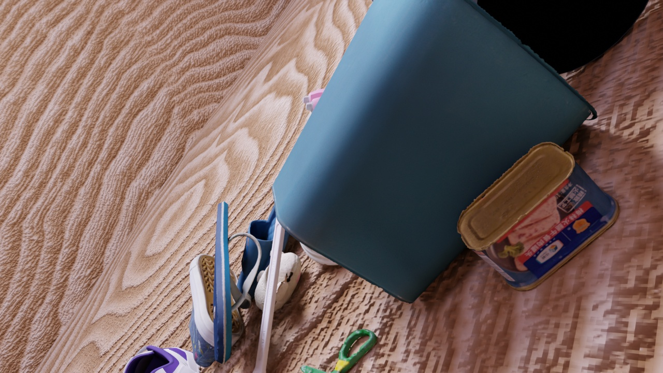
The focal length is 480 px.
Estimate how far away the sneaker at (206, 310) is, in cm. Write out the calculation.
Edge pixels: (207, 254), (207, 367)
Physical span across the line of sight: about 17.9 cm
Apparent span = 367 - 254 = 113 px
Depth = focal length * physical span / apparent span = 480 * 17.9 / 113 = 76.0 cm
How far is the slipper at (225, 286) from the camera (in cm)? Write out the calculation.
Edge pixels: (226, 202), (221, 363)
Physical span across the line of sight: about 22.2 cm
Apparent span = sqrt((226 - 221)^2 + (363 - 202)^2) = 161 px
Depth = focal length * physical span / apparent span = 480 * 22.2 / 161 = 66.2 cm
